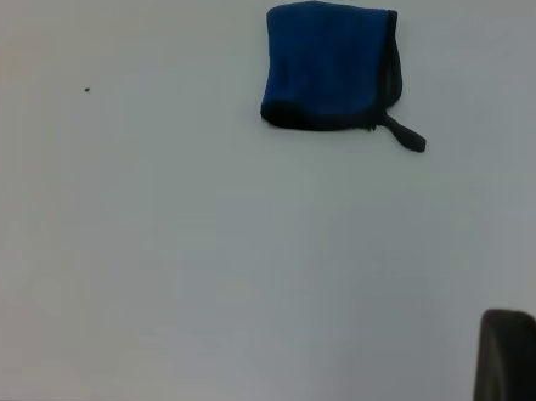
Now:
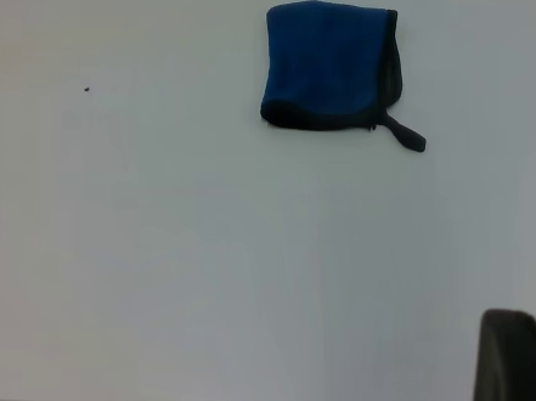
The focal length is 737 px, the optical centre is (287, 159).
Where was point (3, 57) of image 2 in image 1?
[2, 57]
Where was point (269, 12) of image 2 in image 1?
[269, 12]
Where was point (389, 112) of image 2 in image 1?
[389, 112]
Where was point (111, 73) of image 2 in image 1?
[111, 73]
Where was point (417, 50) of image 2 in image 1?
[417, 50]
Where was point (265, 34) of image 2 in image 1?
[265, 34]
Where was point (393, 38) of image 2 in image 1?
[393, 38]
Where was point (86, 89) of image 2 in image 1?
[86, 89]
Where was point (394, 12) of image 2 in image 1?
[394, 13]
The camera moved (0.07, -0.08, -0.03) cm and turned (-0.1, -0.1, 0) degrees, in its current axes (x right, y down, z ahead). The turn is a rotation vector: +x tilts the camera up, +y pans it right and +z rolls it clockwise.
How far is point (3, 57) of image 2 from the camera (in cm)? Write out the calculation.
In image 1: (2, 57)
Lens distortion: small
With the camera's turn undone = (2, 57) rotated by (0.1, 0.1, 0) degrees = (3, 56)
Shift in y = 56 - 57 = -1 px, too small to triangulate
Depth by eye: about 60.4 cm
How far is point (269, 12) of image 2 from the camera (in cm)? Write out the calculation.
In image 1: (269, 12)
Lens distortion: small
With the camera's turn undone = (269, 12) rotated by (0.1, 0.1, 0) degrees = (270, 11)
Shift in x = 270 - 269 = 1 px, too small to triangulate
Depth by eye: about 62.0 cm
